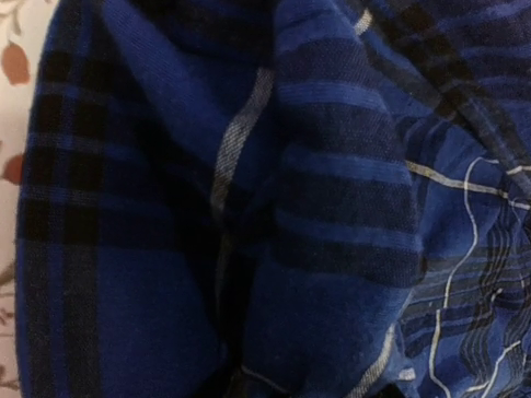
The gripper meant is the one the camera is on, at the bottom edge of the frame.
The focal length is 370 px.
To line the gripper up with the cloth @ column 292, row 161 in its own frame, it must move 0.060 m up.
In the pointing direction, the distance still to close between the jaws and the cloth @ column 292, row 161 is 0.009 m.
